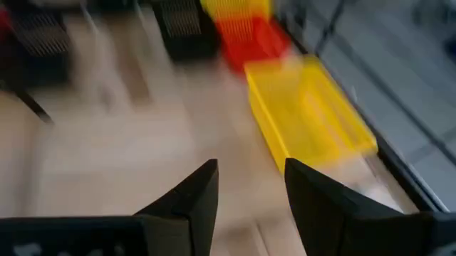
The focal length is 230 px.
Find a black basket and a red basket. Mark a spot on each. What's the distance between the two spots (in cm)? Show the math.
Black basket: at (186, 24), depth ≈ 51.4 cm
Red basket: at (255, 40), depth ≈ 52.3 cm
Difference across the image ≈ 15.8 cm
Depth difference = 52.3 − 51.4 = 0.9 cm
Distance = √(difference across the image² + depth difference²) = √(15.8² + 0.9²) = 15.8 cm
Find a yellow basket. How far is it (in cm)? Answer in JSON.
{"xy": [315, 131], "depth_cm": 35.3}
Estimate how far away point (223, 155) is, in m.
0.308
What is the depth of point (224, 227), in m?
0.271
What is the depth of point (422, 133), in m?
1.676
